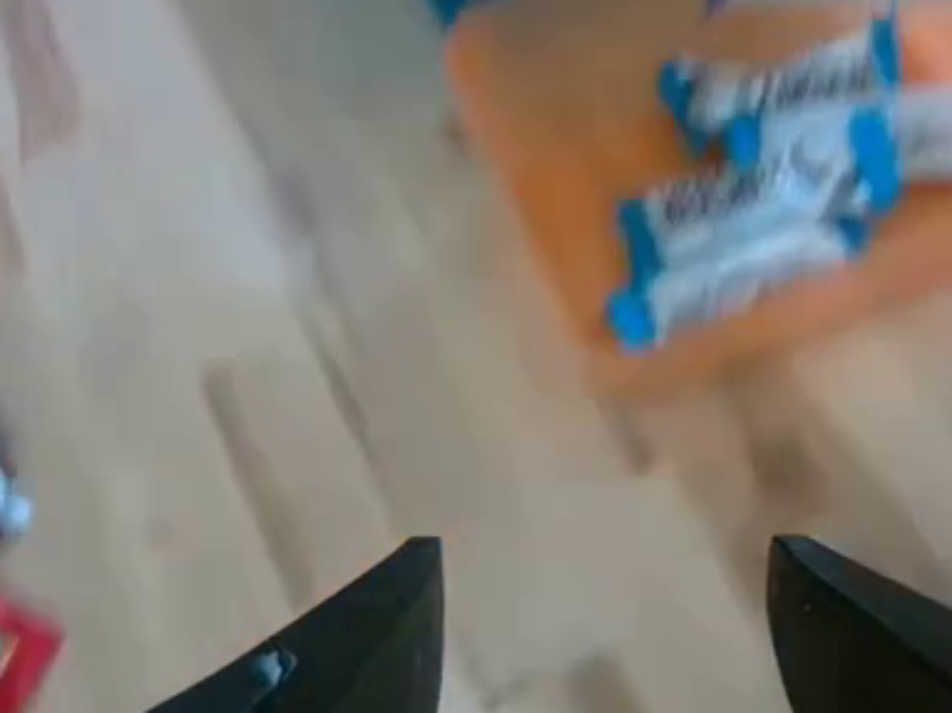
Picture the gripper moving 4 inches forward the way it points: would its fingertips end up past the orange tray at (550, 60)? Return a boolean.
false
If the gripper has to get closer to the orange tray at (550, 60), which way should it move vertically in the image, down or up?
up
Horizontally speaking, would a leftward step take the gripper toward the orange tray at (550, 60)? Return a boolean.
true
